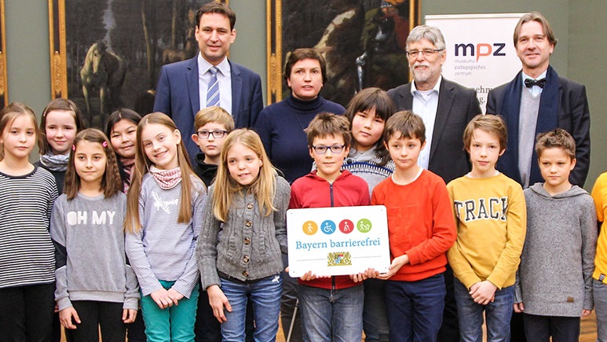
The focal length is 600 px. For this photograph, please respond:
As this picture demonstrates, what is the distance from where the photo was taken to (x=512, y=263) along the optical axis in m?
3.16

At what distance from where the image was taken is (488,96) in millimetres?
3877

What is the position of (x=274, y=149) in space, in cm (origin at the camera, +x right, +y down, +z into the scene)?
(-18, -13, 374)

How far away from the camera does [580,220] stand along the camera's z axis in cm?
325

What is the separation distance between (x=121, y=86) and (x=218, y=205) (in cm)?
483

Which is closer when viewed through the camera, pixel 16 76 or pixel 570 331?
pixel 570 331

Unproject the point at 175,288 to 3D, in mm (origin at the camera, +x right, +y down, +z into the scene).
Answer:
(-670, 613, 3159)

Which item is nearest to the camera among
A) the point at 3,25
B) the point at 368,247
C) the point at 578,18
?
the point at 368,247

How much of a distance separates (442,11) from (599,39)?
211cm

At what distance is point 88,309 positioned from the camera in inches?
126

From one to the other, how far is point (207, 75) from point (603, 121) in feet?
19.6

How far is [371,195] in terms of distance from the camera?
3327 mm

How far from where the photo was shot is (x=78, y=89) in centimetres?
732

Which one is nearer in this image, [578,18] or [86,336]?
[86,336]

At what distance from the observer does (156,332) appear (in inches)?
126

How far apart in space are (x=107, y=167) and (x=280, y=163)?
1.03m

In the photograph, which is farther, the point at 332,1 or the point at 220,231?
the point at 332,1

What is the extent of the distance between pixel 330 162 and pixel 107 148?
4.04 ft

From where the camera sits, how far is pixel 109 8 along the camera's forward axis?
731 cm

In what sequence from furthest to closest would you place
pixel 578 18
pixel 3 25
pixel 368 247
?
pixel 578 18 → pixel 3 25 → pixel 368 247

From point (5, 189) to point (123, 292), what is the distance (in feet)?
2.70

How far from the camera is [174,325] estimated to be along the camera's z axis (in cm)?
324

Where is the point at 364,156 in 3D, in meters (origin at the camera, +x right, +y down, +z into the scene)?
(0.35, -0.08, 3.43)
